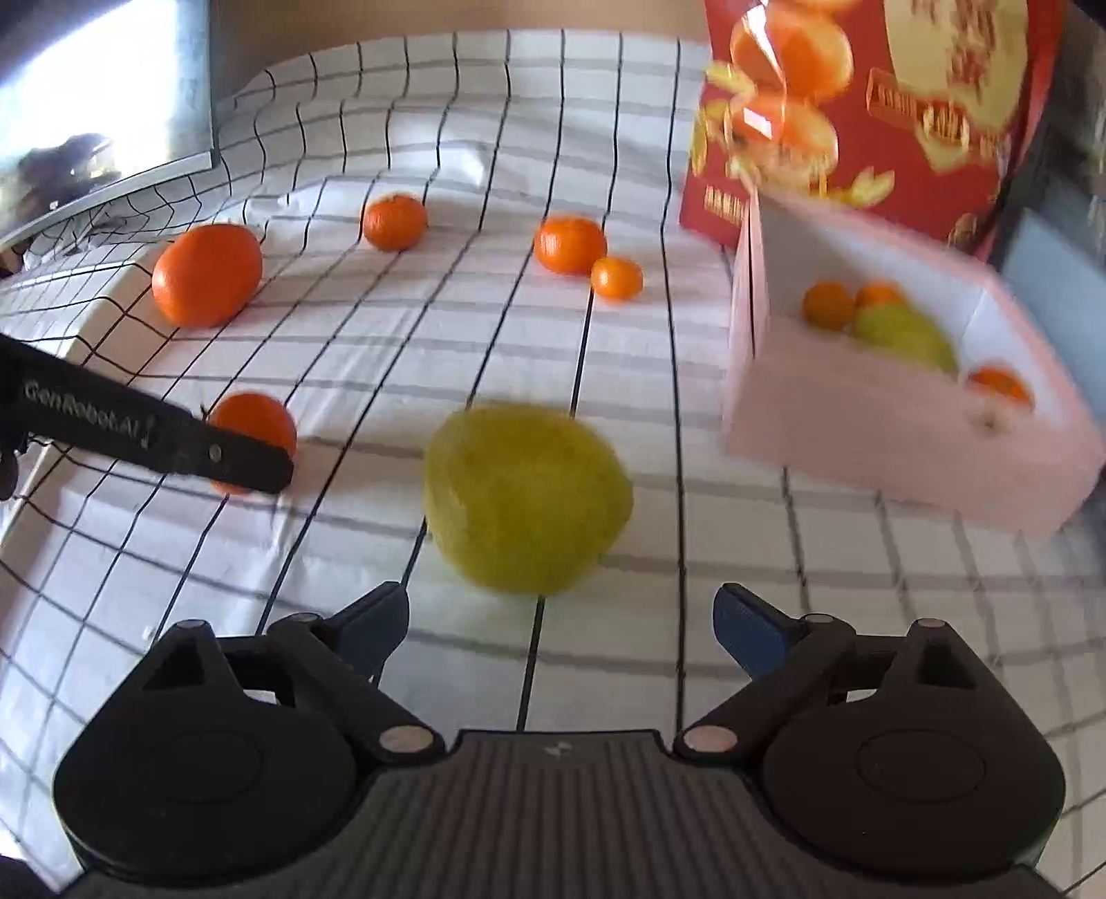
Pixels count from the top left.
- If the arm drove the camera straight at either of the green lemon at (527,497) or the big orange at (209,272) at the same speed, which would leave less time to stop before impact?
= the green lemon
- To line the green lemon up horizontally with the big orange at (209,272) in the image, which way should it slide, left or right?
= left
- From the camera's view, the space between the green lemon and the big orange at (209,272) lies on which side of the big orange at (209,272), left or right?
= right
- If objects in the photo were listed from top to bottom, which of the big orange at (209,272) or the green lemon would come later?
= the green lemon
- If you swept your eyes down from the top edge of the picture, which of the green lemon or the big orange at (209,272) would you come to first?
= the big orange
